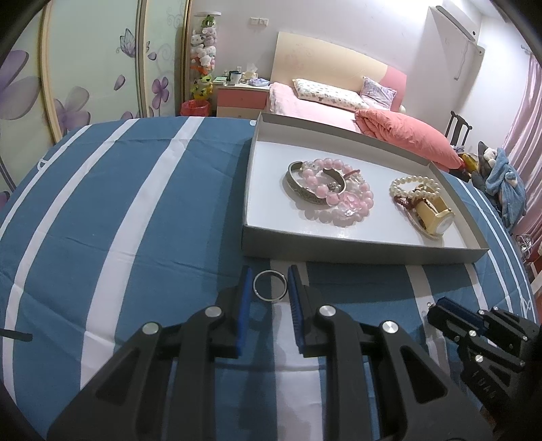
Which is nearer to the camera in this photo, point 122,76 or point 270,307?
point 270,307

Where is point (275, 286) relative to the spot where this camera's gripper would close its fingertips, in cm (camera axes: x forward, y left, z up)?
(0.9, -0.4, -1.0)

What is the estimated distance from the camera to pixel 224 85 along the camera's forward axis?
148.7cm

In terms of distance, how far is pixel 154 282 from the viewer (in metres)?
0.125

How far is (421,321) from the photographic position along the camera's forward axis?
0.130 metres

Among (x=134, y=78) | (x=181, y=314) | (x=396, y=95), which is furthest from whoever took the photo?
(x=396, y=95)

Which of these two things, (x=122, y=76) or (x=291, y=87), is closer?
(x=122, y=76)

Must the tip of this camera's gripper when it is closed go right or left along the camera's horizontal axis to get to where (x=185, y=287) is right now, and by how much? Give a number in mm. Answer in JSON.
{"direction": "left", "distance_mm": 57}

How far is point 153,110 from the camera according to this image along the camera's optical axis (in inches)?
48.25

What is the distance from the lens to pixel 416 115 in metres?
1.919

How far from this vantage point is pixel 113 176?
0.186m

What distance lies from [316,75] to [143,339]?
221.4 cm

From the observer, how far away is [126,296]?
4.42 inches

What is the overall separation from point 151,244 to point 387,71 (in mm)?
2514

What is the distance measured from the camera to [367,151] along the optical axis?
29.0cm

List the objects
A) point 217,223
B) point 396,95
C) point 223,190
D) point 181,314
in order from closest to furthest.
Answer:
1. point 181,314
2. point 217,223
3. point 223,190
4. point 396,95

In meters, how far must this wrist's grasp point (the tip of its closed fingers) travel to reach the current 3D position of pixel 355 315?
0.071

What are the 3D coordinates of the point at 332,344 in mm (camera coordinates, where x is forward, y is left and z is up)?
(61, -21, -43)

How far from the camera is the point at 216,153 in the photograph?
9.36 inches

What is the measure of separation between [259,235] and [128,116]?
1.376 m

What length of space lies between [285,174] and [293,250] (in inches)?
4.38

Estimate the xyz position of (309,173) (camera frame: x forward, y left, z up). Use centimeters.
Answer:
(20.4, -3.9, 4.8)

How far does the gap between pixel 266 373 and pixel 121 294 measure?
11.0 cm

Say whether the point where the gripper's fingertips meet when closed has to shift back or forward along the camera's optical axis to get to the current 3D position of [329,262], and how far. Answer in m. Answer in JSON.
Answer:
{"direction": "forward", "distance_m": 0.028}

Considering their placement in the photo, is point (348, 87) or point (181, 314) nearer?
point (181, 314)

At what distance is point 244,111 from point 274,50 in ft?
2.401

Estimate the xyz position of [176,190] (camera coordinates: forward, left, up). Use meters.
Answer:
(0.186, 0.091, 0.030)
